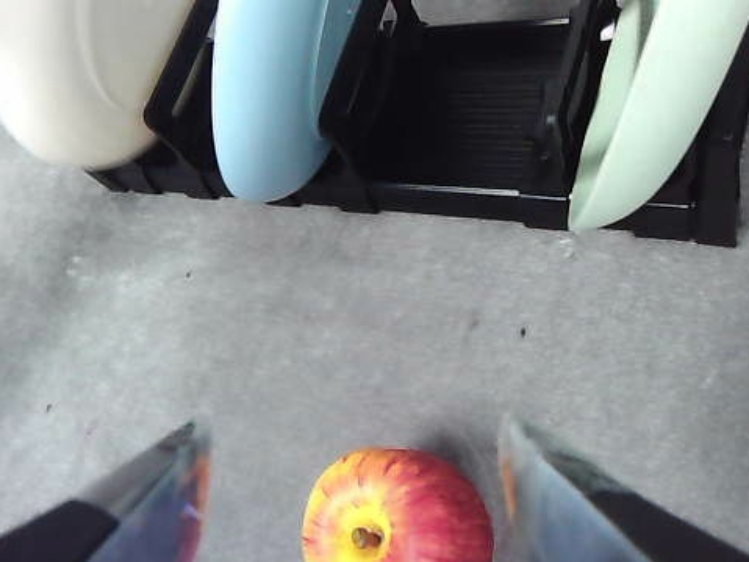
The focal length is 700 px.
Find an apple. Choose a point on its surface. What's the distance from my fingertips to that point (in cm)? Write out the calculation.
Where the fingertips would meet: at (358, 434), depth ≈ 13.4 cm
Apple: at (397, 528), depth ≈ 25.3 cm
Forward = object depth − fingertip depth = 25.3 − 13.4 = 11.9 cm
Right of the fingertips ≈ 1.4 cm
Down from the fingertips ≈ 5.6 cm
Distance = √(forward² + right² + down²) = √(11.9² + 1.4² + 5.6²) = 13.2 cm
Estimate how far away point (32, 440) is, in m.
0.438
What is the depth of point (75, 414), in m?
0.430
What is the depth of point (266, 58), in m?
0.260
